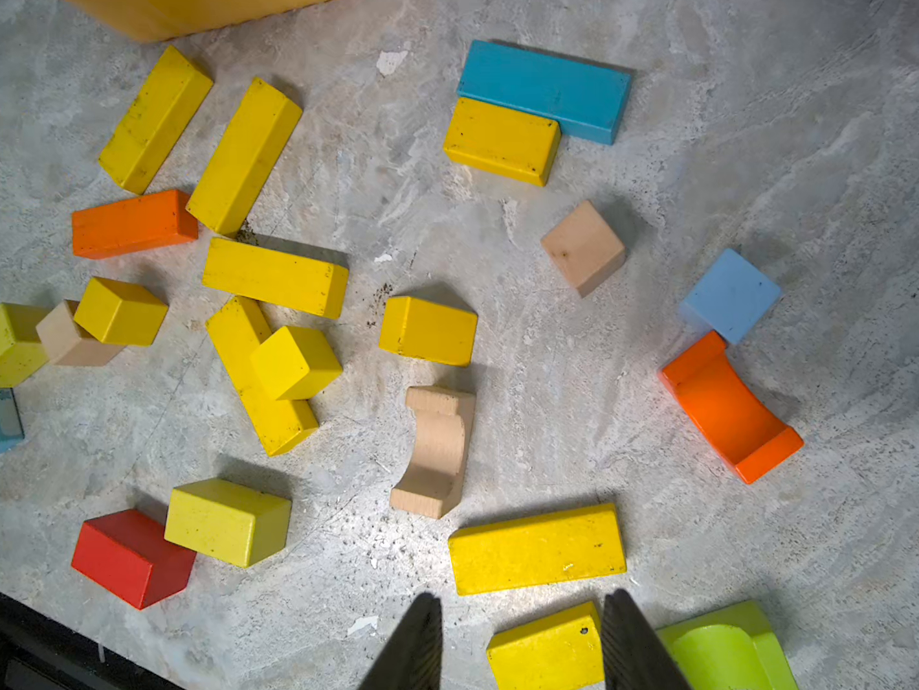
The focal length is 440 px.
If a zoomed-in crop is centered on the short yellow brick near [230, 522] and I want it on the bare wooden block near [584, 247] instead, which way do I slide the crop, right or left? right
Ranked by vertical place in the image, with rank 1 nearest the top edge, which of the bare wooden block near [584, 247] or the short yellow brick near [230, 522] has the higher-numbered rank? the short yellow brick
Cropping in from just one edge, from which edge, bottom or top, would the bare wooden block near [584, 247] survive longer than the longer yellow brick near [558, 546]? bottom
Suppose the lens faces south horizontally: is the short yellow brick near [230, 522] more to the west or east of the image centre? east
